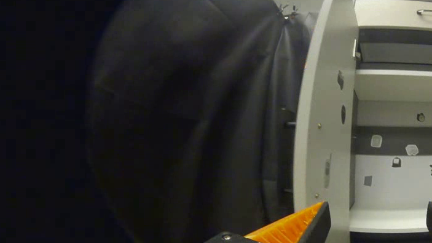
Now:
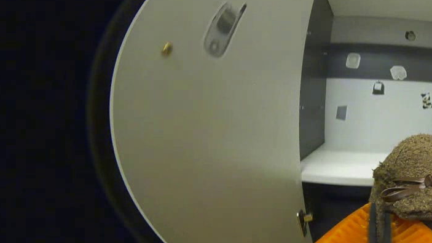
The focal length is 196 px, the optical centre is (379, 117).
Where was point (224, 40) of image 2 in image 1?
[328, 177]
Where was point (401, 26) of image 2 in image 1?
[413, 108]
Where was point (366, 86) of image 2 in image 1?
[387, 160]
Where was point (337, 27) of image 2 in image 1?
[362, 111]
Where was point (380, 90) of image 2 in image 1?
[397, 163]
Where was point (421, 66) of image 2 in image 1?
[429, 142]
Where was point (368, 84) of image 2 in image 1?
[388, 159]
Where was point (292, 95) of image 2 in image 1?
[345, 184]
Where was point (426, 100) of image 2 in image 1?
out of view
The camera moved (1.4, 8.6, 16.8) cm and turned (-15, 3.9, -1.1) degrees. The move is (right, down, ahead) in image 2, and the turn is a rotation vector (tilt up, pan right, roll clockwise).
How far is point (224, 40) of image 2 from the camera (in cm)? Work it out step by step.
In image 1: (328, 177)
Lens distortion: too large to triangulate
Depth by eye ≈ 9.2 cm
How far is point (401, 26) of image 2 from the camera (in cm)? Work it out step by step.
In image 1: (413, 108)
Lens distortion: too large to triangulate
Depth by eye ≈ 51.8 cm
